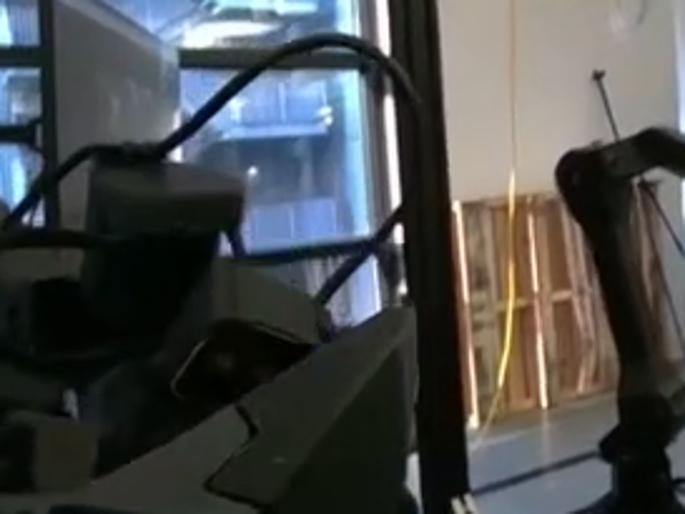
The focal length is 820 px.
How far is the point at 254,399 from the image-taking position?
8.1cm

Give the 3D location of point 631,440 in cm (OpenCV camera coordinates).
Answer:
(30.1, 19.2, 82.1)

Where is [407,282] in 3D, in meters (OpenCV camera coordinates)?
(0.058, 0.021, 0.696)

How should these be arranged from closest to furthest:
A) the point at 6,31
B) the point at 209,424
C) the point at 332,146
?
the point at 209,424, the point at 6,31, the point at 332,146

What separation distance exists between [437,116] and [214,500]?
0.631m

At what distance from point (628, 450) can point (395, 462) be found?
806mm

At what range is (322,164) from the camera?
3.553m

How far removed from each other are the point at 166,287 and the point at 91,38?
0.768 meters

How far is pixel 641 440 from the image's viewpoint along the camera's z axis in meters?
0.816

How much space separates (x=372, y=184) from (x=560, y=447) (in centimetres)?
138.6

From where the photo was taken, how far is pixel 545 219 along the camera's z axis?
3502mm

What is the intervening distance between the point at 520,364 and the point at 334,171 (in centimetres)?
119.7

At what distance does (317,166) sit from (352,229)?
31.2cm

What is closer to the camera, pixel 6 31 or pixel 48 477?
pixel 48 477

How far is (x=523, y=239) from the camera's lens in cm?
351.8

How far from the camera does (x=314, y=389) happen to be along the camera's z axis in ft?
0.268

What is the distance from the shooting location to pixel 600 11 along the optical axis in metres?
3.411

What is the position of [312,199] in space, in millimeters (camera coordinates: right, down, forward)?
(-111, -250, 3560)

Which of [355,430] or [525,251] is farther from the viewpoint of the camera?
[525,251]

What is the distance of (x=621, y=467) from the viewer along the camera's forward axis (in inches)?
32.97

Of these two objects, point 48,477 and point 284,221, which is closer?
point 48,477

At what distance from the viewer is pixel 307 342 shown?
32.9cm

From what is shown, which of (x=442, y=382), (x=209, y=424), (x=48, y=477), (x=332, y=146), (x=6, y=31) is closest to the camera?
(x=209, y=424)
